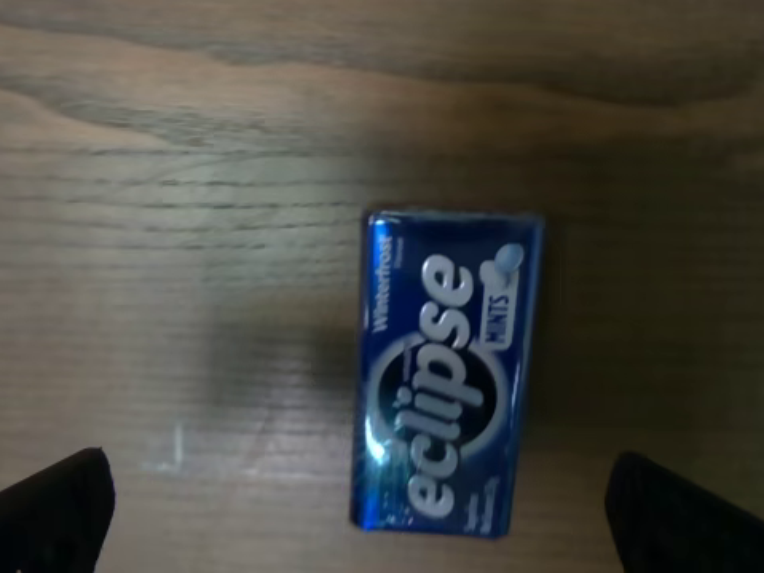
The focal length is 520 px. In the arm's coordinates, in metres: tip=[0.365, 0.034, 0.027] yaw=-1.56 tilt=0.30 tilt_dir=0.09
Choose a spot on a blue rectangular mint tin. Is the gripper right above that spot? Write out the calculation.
Blue rectangular mint tin: at (450, 390)
Where the gripper would land: (368, 403)
Error right in the picture ≈ 0.018 m
Error up in the picture ≈ 0.005 m
Picture right, in the arm's axes = (cos(yaw), sin(yaw)) = (cos(-1.56), sin(-1.56)) = (0.011, -1.000)
Picture up, in the arm's axes = (-sin(yaw), cos(yaw)) = (1.000, 0.011)
Move = error right × picture right + error up × picture up = 0.018 × (0.011, -1.000) + 0.005 × (1.000, 0.011) = (0.005, -0.018) m
New position = tip + move = (0.365, 0.034) + (0.005, -0.018) = (0.370, 0.016) m
Length of the move = √(0.005² + (-0.018)²) = 0.019 m
Lined up (within 0.02 m)? 0.019 < 0.02, so yes
